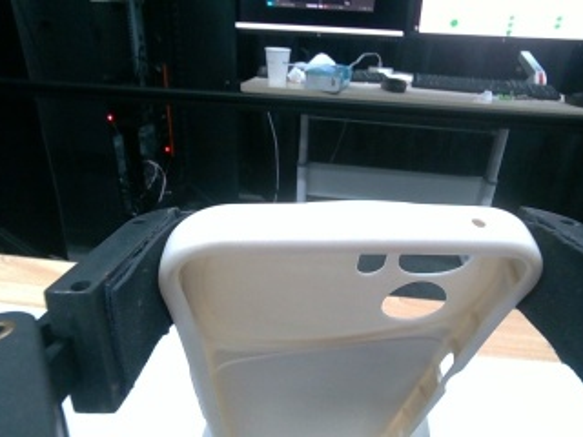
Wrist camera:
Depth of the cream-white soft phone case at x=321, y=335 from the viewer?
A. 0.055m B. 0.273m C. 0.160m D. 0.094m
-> D
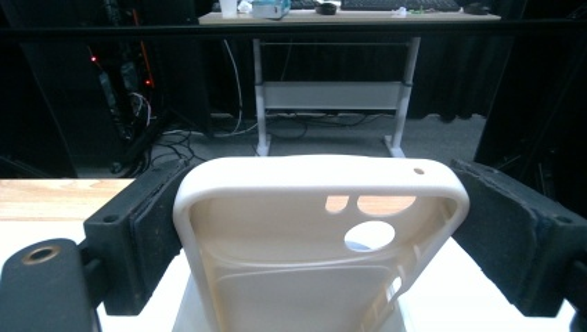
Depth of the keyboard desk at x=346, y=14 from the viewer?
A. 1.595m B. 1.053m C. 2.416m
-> B
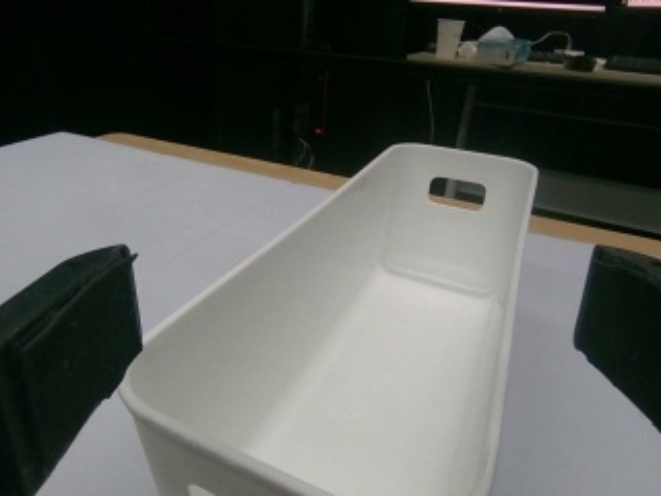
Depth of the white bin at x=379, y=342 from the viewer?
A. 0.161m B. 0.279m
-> B
